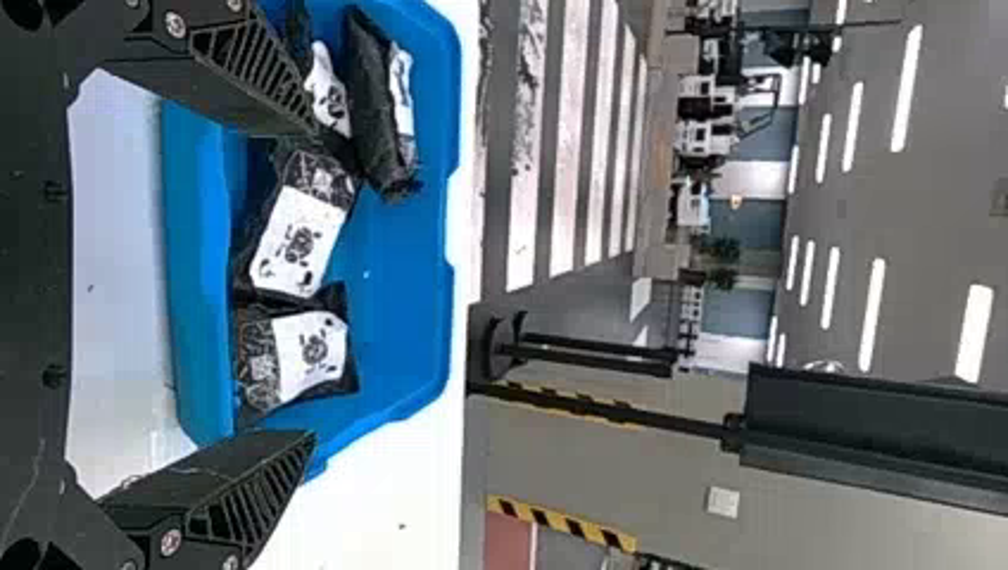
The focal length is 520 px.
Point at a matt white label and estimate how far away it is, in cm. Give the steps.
Position in the image: (305, 219)
Endpoints: (279, 290), (314, 197)
Size in pixels = sqrt((314 - 279)^2 + (290 - 197)^2) = 99 px
Actual size: about 6.5 cm
Distance = focal length * actual size / size in pixels = 520 * 6.5 / 99 = 34.1 cm
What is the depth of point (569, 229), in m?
3.773
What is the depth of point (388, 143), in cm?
36.4
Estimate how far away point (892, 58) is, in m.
5.778
